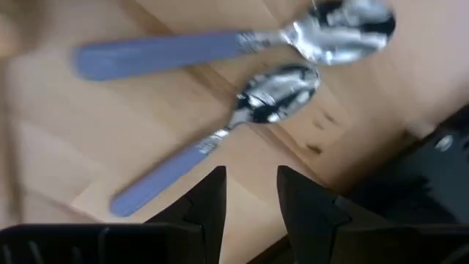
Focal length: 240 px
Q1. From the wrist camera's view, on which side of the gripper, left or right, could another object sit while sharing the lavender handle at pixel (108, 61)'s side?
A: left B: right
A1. A

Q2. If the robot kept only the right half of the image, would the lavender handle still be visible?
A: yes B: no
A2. B

